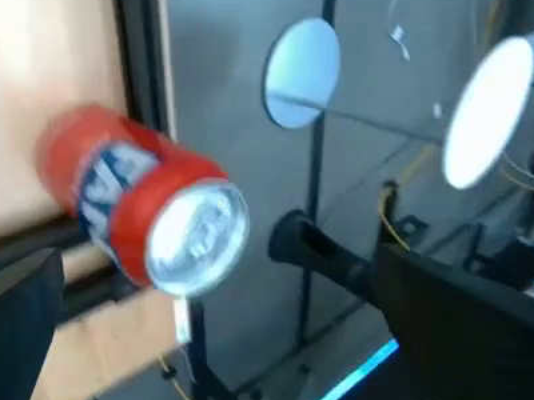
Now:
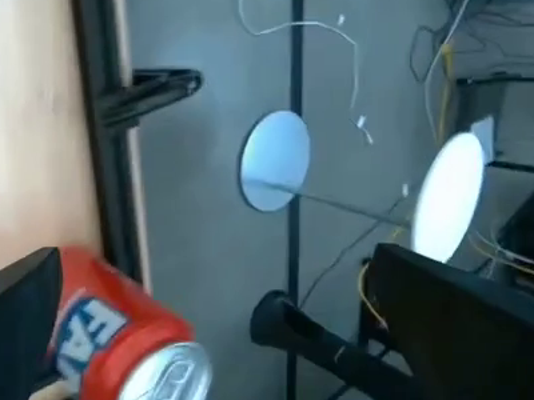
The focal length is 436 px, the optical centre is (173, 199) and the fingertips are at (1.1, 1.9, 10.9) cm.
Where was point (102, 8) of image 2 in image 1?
out of view
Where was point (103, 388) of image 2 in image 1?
[133, 226]
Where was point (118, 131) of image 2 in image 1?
out of view
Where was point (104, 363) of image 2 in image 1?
[133, 201]
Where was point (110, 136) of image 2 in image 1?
out of view
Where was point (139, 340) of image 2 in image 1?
[170, 176]
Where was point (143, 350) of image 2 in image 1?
[175, 185]
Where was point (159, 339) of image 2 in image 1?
[192, 175]
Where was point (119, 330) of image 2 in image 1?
[147, 167]
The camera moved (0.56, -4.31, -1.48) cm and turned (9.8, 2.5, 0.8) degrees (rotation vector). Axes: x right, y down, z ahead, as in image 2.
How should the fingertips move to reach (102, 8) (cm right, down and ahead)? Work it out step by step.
Match in image 1: out of view, so can't triangulate
Depth by eye ≈ 26.4 cm
Right of the camera = (x - centre x) × depth / focal length = (102 - 173) × 26.4 / 436 = -4.3 cm
Down from the camera = (y - centre y) × depth / focal length = (8 - 199) × 26.4 / 436 = -11.6 cm
From the fingertips = (right, down, depth) - fingertips = (-4.3, -11.6, 26.4) - (1.1, 1.9, 10.9) = (-5.4, -13.5, 15.5) cm
Between the fingers? no
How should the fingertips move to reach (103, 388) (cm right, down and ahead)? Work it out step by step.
Match in image 1: (133, 226)
Lens distortion: small
Without the rotation = (133, 226) rotated by (-9.8, -2.5, -0.8) degrees = (113, 303)
Disparity in y = 303 - 388 = -85 px
Pixels from centre = 303 - 199 = 104 px
Depth = (focal length × move down - pixels from centre × move ahead) / disparity = (436 × (-4.31) - 104 × (-1.48)) / (-85) = (-1879.16 - (-153.92)) / (-85) = -1725.24 / (-85) = 20.3 cm
Right of the camera = (x - centre x) × depth / focal length = (103 - 173) × 20.3 / 436 = -3.3 cm
Down from the camera = (y - centre y) × depth / focal length = (388 - 199) × 20.3 / 436 = 8.8 cm
From the fingertips = (right, down, depth) - fingertips = (-3.3, 8.8, 20.3) - (1.1, 1.9, 10.9) = (-4.4, 6.9, 9.4) cm
Between the fingers? no
